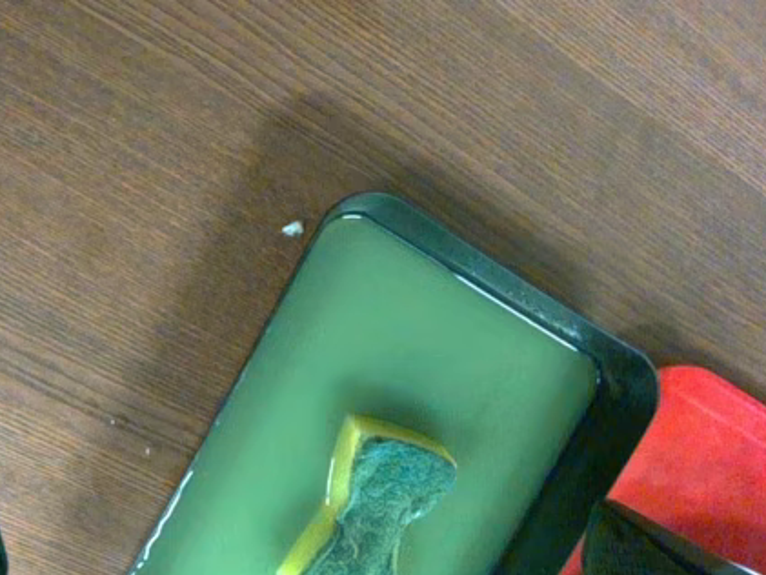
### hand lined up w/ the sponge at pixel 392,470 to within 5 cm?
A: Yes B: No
B

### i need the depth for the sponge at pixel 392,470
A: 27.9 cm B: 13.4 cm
A

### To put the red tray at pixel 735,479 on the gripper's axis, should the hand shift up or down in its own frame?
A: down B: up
A

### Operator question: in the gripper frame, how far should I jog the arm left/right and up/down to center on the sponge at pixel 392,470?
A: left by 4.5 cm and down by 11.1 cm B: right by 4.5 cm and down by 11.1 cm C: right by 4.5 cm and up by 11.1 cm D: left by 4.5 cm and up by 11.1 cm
B

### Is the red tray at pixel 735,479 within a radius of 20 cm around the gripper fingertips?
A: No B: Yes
A

